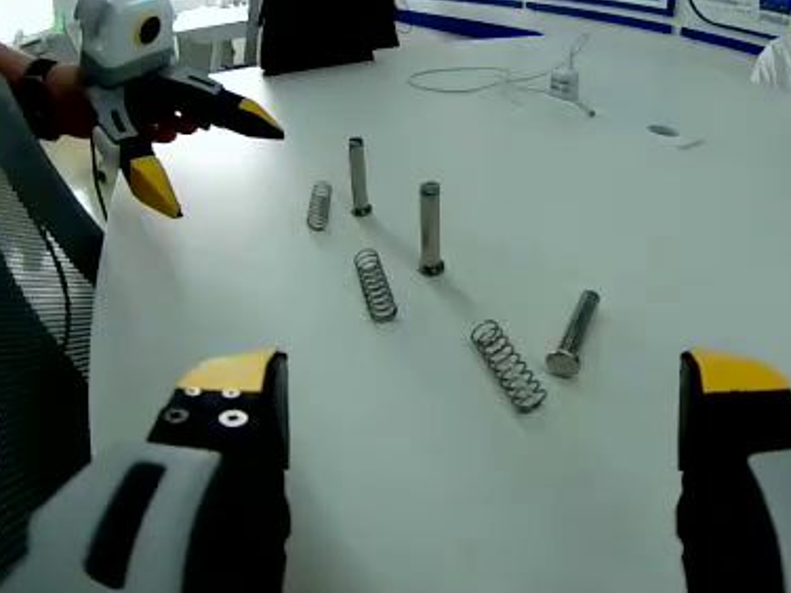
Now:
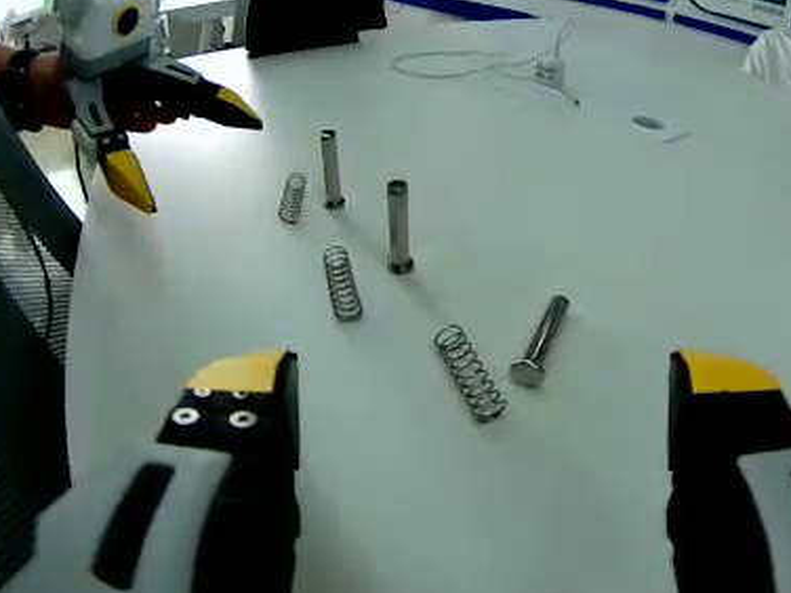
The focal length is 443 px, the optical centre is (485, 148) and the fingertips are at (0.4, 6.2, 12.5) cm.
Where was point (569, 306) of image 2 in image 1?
[599, 301]
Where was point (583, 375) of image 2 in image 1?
[611, 368]
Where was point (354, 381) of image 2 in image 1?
[388, 378]
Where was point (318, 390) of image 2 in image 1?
[348, 387]
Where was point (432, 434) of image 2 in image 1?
[465, 426]
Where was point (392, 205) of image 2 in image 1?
[424, 207]
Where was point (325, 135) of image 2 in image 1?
[353, 143]
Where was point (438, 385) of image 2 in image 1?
[476, 379]
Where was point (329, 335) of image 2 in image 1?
[363, 334]
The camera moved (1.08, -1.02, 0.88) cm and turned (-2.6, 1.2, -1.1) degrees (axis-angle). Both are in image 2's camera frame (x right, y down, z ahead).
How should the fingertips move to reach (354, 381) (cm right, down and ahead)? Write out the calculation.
Match in image 1: (388, 378)
Lens distortion: too large to triangulate
Depth by eye: about 18.0 cm
Right of the camera: about -6.1 cm
Down from the camera: about 10.9 cm
From the fingertips = (right, down, depth) - fingertips = (-6.1, 10.9, 18.0) - (0.4, 6.2, 12.5) = (-6.5, 4.7, 5.5) cm
Between the fingers? no
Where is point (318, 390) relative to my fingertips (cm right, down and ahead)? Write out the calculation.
Match in image 1: (348, 387)
Lens distortion: too large to triangulate
Depth by eye: about 17.2 cm
Right of the camera: about -7.7 cm
Down from the camera: about 11.1 cm
From the fingertips = (right, down, depth) - fingertips = (-7.7, 11.1, 17.2) - (0.4, 6.2, 12.5) = (-8.1, 4.9, 4.7) cm
Between the fingers? no
